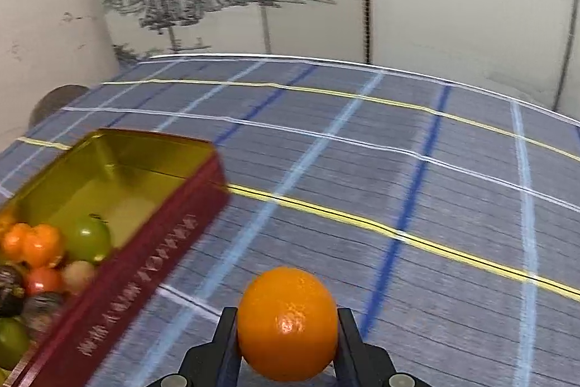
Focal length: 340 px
Operator: Looking at the picture, would you say the orange fruit at [286, 310] is left or right of the green tomato at [90, 234]? Return JSON.
Robot: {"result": "right"}
Operator: Would a finger opening of 3in be too small for the orange fruit at [286, 310]? Return JSON.
Robot: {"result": false}
Operator: Moving the green tomato at [90, 234] so it sits at the orange fruit at [286, 310]: farther from the camera, or closer to the camera? Return JSON.
Robot: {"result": "closer"}
Operator: To get to the green tomato at [90, 234], what vertical direction in the photo does the orange fruit at [286, 310] need to move in? Return JSON.
Robot: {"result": "up"}
